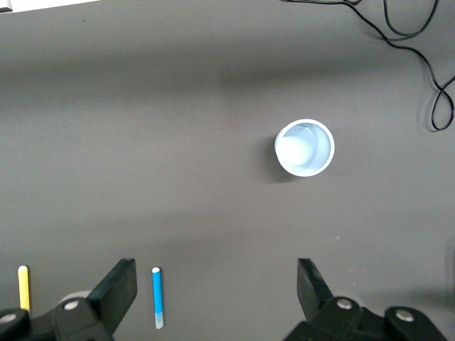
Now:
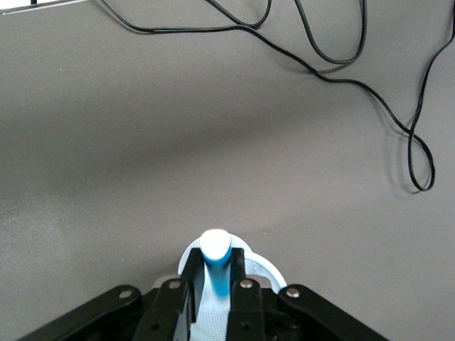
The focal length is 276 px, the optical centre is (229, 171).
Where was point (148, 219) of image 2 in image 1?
[266, 109]
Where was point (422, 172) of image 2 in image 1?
[443, 118]
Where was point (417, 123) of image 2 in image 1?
[449, 85]
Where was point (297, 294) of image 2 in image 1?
on the gripper
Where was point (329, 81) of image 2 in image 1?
[394, 46]
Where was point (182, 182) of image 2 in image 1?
[288, 93]
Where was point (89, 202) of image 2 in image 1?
[238, 93]
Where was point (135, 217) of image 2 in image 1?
[259, 106]
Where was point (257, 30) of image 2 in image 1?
[355, 6]
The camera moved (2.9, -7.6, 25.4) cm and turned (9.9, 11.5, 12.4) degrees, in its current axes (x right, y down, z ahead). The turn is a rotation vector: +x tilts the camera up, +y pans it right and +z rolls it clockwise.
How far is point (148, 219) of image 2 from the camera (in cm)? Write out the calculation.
Match in image 1: (266, 109)
Lens distortion: small
Corrected for the turn = (266, 109) rotated by (-9.9, -11.5, -12.4) degrees = (202, 157)
Parallax in y = 157 - 219 = -62 px
Pixels from centre = 157 - 171 = -14 px
Depth = (focal length * move down - pixels from centre * move ahead) / parallax = (276 * (-7.6) - (-14) * 25.4) / (-62) = (-2097.6 - (-355.6)) / (-62) = -1742 / (-62) = 28.1 cm
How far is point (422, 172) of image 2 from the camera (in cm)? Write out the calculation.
Match in image 1: (443, 118)
Lens distortion: small
Corrected for the turn = (443, 118) rotated by (-9.9, -11.5, -12.4) degrees = (353, 137)
Parallax in x = 353 - 422 = -69 px
Pixels from centre = 353 - 229 = 124 px
Depth = (focal length * move right - pixels from centre * move ahead) / parallax = (276 * 2.9 - 124 * 25.4) / (-69) = (800.4 - 3149.6) / (-69) = -2349.2 / (-69) = 34.0 cm
